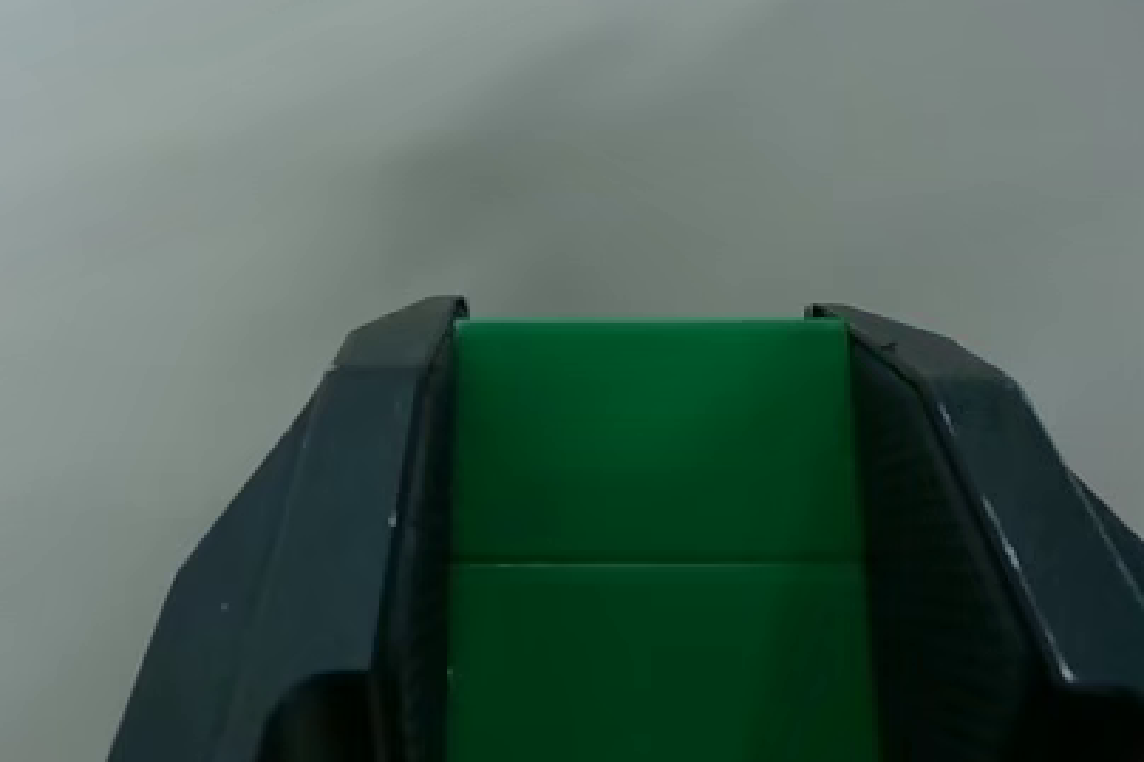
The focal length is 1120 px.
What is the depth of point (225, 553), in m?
0.065
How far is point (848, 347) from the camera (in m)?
0.087
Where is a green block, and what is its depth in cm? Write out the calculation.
Pixel: (613, 443)
Edge pixels: (656, 324), (656, 562)
Span in pixels = 562 - 324 = 238 px
Actual span ≈ 1.8 cm
Distance = focal length * actual span / span in pixels = 1120 * 1.8 / 238 = 8.5 cm
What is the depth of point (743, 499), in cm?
8.3
